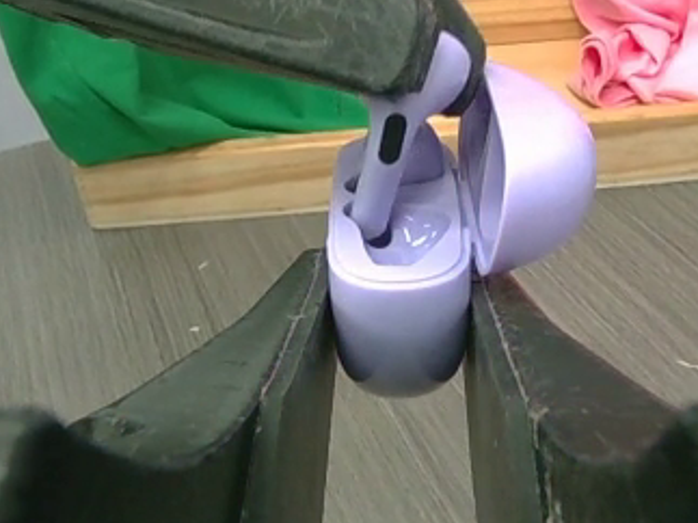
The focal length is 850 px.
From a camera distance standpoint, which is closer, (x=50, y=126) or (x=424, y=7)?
(x=424, y=7)

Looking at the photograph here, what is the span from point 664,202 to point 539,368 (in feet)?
1.544

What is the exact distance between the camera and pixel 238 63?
0.121 meters

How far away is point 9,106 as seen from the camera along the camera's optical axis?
2.364ft

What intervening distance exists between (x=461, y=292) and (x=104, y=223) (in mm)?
482

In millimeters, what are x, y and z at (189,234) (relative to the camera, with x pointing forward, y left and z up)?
(554, 101, 18)

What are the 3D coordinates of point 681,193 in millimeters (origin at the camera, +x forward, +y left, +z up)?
(528, -213, 43)

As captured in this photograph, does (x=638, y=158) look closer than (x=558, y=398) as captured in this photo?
No

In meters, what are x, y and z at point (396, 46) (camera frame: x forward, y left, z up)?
(0.108, -0.006, 0.028)

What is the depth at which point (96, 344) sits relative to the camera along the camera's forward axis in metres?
0.482

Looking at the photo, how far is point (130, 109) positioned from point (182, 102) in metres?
0.067

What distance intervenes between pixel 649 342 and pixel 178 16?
1.219ft

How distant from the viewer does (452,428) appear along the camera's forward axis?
1.333ft

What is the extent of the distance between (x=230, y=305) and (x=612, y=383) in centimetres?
41.8

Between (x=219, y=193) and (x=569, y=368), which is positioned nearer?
(x=569, y=368)

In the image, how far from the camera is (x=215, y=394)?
0.088 m

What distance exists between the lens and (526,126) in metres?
0.113

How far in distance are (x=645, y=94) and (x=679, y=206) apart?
113 mm

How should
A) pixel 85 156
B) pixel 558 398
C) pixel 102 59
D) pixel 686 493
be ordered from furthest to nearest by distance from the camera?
pixel 85 156 > pixel 102 59 > pixel 558 398 > pixel 686 493

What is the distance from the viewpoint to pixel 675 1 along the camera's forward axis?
0.648 metres

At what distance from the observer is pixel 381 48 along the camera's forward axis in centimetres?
10.8

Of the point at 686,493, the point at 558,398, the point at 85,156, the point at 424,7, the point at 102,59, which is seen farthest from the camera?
the point at 85,156

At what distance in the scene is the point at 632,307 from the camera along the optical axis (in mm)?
454
